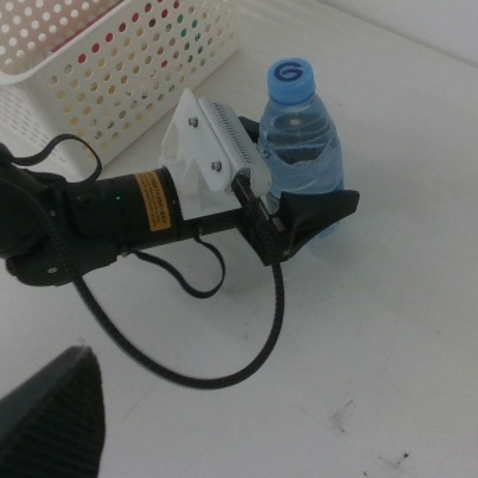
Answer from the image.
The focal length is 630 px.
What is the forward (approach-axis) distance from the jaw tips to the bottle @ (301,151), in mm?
Roughly 335 millimeters.
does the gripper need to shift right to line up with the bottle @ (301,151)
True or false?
true
